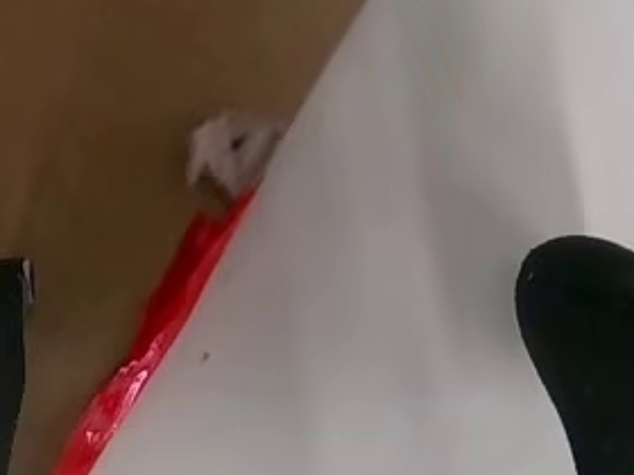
How far is the spot at pixel (114, 23) from me, looking through this camera in millimetres?
approx. 111 millimeters
Compare the depth of the spot at pixel (270, 464) and the spot at pixel (569, 344). Which is farther?
the spot at pixel (270, 464)
I'd like the distance from the camera to the spot at pixel (612, 109). [millimetres]
approx. 125 millimeters
What distance separates the spot at pixel (270, 464) from the spot at pixel (306, 387) in millimetres?
approx. 11 millimeters
